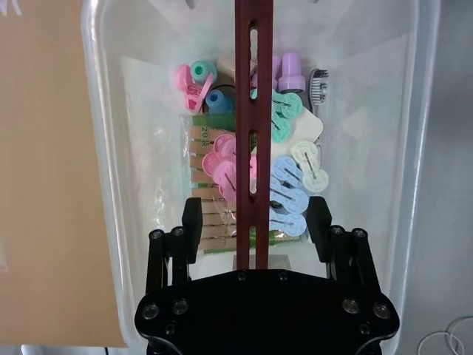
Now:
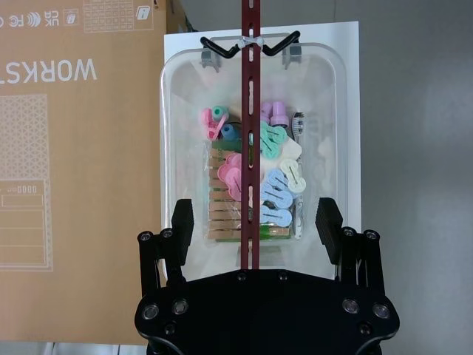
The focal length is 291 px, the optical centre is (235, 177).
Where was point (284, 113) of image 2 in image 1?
[300, 72]
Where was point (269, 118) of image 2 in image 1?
[276, 80]
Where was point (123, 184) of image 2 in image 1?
[80, 167]
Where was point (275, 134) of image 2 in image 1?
[285, 105]
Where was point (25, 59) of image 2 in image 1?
out of view
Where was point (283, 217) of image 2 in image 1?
[294, 223]
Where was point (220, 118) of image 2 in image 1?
[204, 81]
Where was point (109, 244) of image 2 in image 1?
[73, 240]
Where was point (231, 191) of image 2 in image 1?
[222, 190]
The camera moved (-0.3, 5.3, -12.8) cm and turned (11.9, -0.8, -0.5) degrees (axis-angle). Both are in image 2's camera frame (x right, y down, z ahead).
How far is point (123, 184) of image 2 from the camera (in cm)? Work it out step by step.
Same point in image 1: (80, 167)
Lens distortion: small
Corrected for the turn = (80, 167) rotated by (-11.9, 0.8, 0.5) degrees = (83, 226)
Shift in y = 226 − 184 = 42 px
Pixels from centre = 226 − 177 = 49 px
Depth = (focal length × move down − pixels from centre × move ahead) ÷ shift = (291 × 5.3 − 49 × (-12.8)) ÷ 42 = (1542.3 − (-627.2)) ÷ 42 = 2169.5 ÷ 42 = 51.7 cm
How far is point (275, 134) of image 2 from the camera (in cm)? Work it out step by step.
Same point in image 1: (285, 105)
Lens distortion: small
Corrected for the turn = (285, 105) rotated by (-11.9, 0.8, 0.5) degrees = (288, 167)
Shift in y = 167 − 134 = 33 px
Pixels from centre = 167 − 177 = -10 px
Depth = (focal length × move down − pixels from centre × move ahead) ÷ shift = (291 × 5.3 − (-10) × (-12.8)) ÷ 33 = (1542.3 − 128) ÷ 33 = 1414.3 ÷ 33 = 42.9 cm
